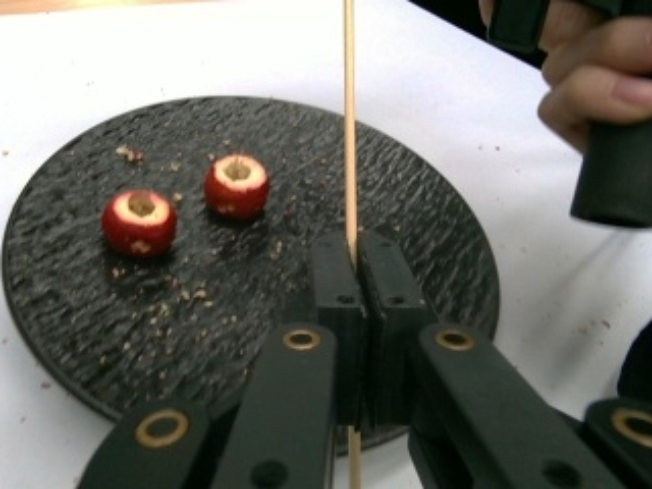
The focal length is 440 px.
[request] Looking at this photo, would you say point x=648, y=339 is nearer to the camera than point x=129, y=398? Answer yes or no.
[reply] No
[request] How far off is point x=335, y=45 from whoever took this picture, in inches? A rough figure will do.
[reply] From the look of it, point x=335, y=45 is 16 inches from the camera.
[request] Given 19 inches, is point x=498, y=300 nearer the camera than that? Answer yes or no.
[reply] Yes
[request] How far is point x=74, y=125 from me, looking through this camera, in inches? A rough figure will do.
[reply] The camera is separated from point x=74, y=125 by 10 inches.
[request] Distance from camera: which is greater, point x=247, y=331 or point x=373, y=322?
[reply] Comparing point x=247, y=331 with point x=373, y=322, the object at greater depth is point x=247, y=331.
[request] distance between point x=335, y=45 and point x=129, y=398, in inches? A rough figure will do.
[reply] Straight-line distance, point x=335, y=45 to point x=129, y=398: 14 inches.
